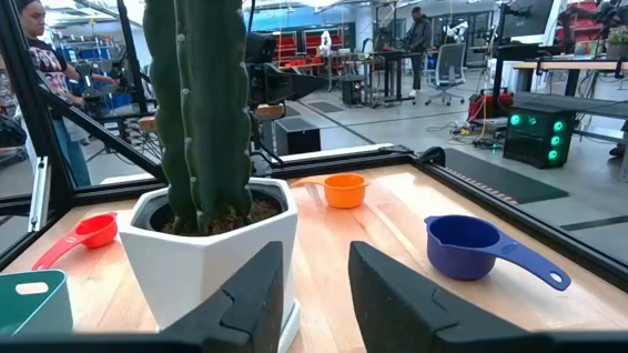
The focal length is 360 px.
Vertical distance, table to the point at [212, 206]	14.5 centimetres
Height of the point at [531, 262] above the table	4.2 centimetres
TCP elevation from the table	19.0 centimetres
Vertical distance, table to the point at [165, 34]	26.4 centimetres
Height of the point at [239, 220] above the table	13.0 centimetres
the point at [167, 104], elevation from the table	22.1 centimetres
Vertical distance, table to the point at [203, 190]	16.1 centimetres
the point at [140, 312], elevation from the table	0.0 centimetres
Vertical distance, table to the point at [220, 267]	12.1 centimetres
